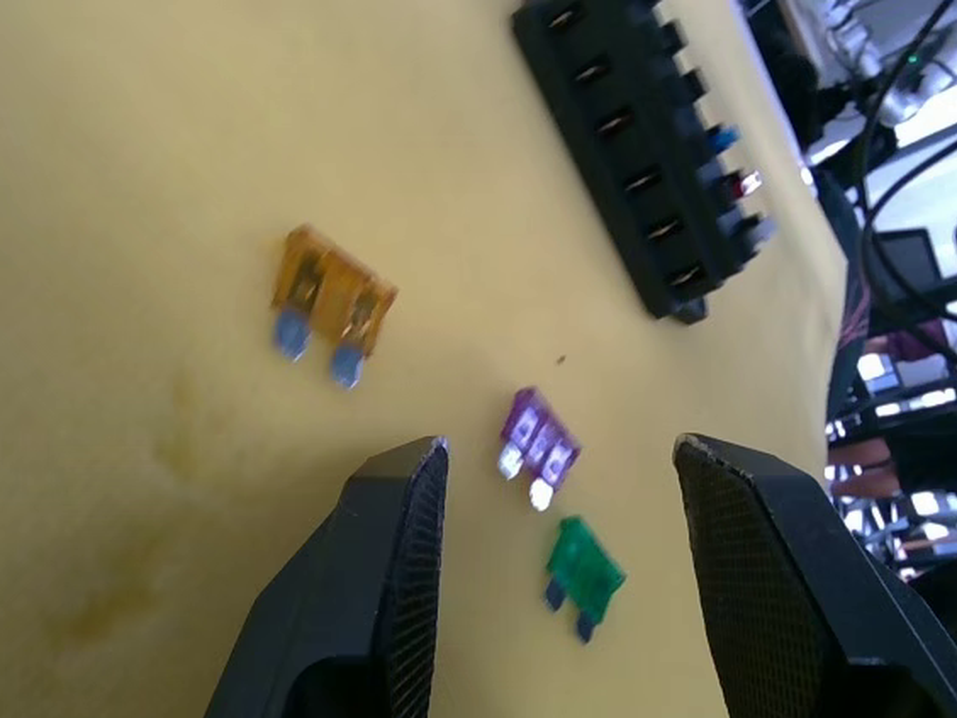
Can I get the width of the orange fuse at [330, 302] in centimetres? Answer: 1.8 cm
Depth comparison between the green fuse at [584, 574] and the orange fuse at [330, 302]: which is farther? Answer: The green fuse
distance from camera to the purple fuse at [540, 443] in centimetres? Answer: 13.4 cm
